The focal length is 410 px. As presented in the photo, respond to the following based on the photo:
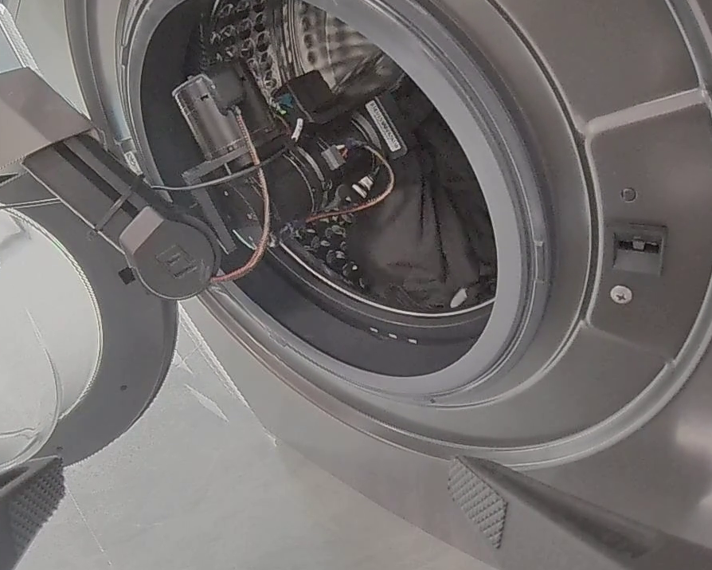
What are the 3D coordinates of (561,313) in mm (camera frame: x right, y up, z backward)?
(91, -13, -180)

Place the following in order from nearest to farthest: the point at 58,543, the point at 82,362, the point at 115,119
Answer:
the point at 115,119 → the point at 82,362 → the point at 58,543

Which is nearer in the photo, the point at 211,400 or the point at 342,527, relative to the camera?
the point at 342,527

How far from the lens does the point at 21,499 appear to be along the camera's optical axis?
0.064m

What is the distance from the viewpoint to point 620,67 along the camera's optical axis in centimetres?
10.5

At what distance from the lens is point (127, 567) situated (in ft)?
1.725

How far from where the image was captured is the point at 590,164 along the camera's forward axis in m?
0.132

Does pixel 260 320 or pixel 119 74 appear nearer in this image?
pixel 119 74

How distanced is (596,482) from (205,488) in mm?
606

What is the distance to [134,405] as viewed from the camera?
1.398 feet

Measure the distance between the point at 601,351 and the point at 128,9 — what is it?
0.324 metres

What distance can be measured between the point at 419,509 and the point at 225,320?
30.8 cm

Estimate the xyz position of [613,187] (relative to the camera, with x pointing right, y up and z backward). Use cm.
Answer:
(8.9, 3.1, -13.2)

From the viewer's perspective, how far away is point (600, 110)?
11.8 cm

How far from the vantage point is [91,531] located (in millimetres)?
585

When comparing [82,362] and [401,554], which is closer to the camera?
[82,362]

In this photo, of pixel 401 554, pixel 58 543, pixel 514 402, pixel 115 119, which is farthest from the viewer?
pixel 58 543

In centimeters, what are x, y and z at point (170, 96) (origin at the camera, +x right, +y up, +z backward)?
(-13.8, 14.6, -27.4)

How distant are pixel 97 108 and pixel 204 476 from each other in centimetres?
60.5

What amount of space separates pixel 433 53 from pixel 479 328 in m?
0.205

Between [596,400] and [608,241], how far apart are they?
0.090 m

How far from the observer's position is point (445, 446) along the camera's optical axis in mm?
324

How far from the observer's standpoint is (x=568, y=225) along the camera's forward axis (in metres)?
0.152
